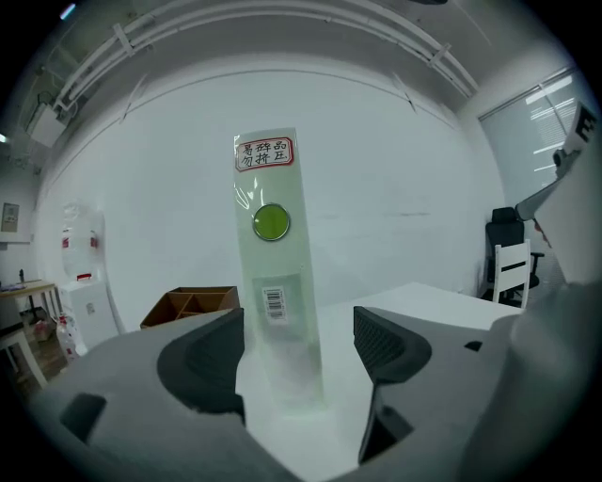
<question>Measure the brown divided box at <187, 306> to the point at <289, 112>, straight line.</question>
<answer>92.7 cm.</answer>
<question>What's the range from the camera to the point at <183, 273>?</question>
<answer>52.6 cm.</answer>
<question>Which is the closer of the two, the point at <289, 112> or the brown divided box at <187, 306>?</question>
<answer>The brown divided box at <187, 306>.</answer>
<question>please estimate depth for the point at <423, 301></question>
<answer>31.9 cm.</answer>
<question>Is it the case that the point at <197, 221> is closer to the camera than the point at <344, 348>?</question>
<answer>No.</answer>
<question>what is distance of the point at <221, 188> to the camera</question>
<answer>55.7 cm.</answer>
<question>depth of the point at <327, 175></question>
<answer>63.2 cm.</answer>
